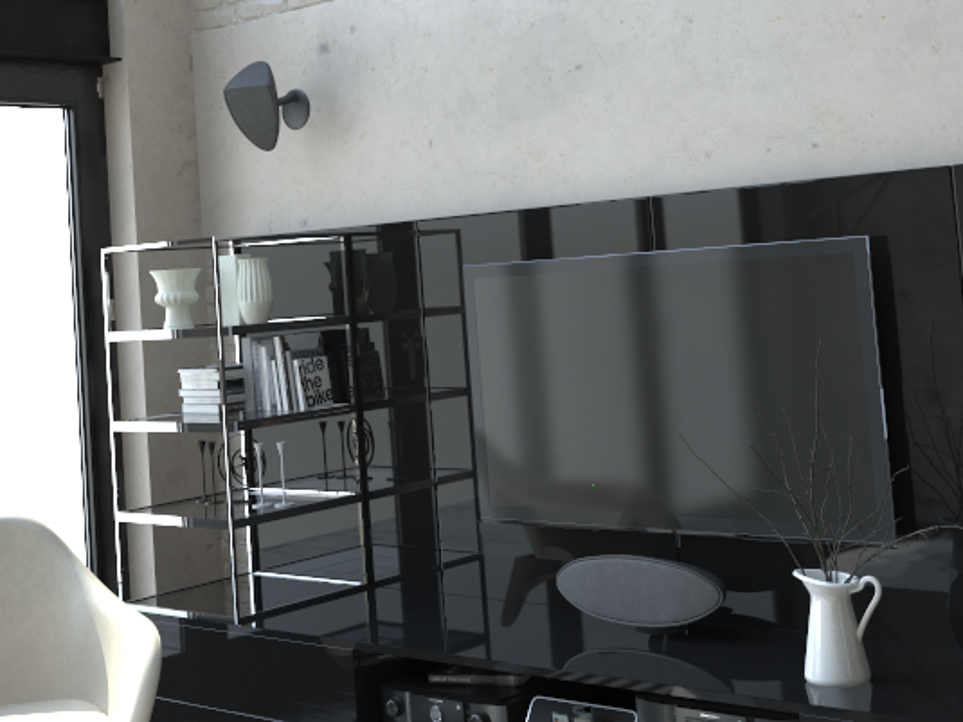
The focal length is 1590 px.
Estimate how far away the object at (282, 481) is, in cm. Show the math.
Endpoints: (280, 440), (285, 504)
Actual span ≈ 20.5 cm
Apparent span = √((285 − 280)² + (504 − 440)²) = 64 px
Distance = focal length × actual span ÷ apparent span = 1590 × 20.5 ÷ 64 = 509.3 cm
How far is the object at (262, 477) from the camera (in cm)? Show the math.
Endpoints: (256, 442), (270, 505)
Actual span ≈ 20.8 cm
Apparent span = √((270 − 256)² + (505 − 442)²) = 65 px
Distance = focal length × actual span ÷ apparent span = 1590 × 20.8 ÷ 65 = 508.8 cm
